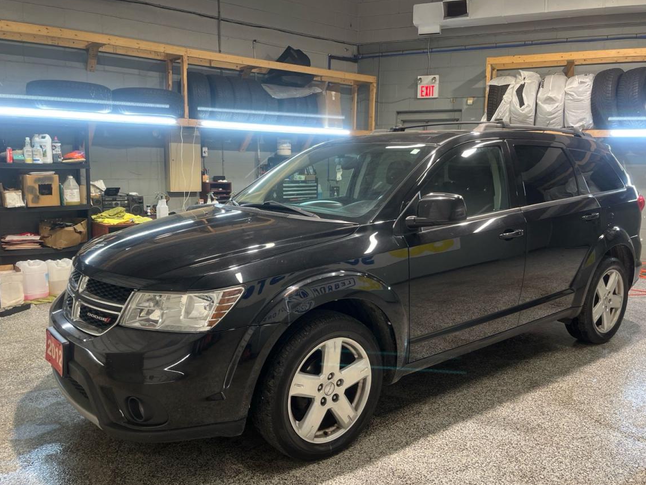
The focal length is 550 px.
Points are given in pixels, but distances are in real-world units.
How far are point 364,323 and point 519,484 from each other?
89 cm

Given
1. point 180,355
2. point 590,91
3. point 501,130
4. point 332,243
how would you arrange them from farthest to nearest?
1. point 590,91
2. point 501,130
3. point 332,243
4. point 180,355

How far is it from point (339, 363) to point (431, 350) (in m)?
0.59

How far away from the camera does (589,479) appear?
7.11ft

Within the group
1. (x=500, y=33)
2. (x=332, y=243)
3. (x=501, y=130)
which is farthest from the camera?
(x=500, y=33)

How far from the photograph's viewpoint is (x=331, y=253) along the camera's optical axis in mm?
2224

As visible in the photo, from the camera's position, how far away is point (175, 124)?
19.7 ft

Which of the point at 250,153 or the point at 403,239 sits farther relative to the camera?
the point at 250,153

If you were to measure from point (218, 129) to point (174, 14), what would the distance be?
1.45 metres

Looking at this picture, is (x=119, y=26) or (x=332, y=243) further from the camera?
(x=119, y=26)

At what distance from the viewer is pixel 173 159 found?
6497mm

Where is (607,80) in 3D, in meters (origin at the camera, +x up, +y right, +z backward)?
(1.78, 3.14, -5.97)

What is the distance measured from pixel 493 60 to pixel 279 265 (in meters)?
5.91

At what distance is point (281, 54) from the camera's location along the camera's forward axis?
24.1ft

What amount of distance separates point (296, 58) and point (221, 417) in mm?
6096

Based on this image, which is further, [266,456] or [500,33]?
[500,33]

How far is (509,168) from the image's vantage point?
2.98 m

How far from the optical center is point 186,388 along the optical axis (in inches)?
75.4

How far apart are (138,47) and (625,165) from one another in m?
5.92

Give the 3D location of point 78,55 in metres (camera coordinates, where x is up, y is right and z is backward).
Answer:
(2.00, -2.62, -5.93)

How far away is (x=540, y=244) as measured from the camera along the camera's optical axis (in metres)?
3.03

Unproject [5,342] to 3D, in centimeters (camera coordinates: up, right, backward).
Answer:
(-69, -219, -381)

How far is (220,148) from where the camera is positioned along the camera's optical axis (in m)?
7.21
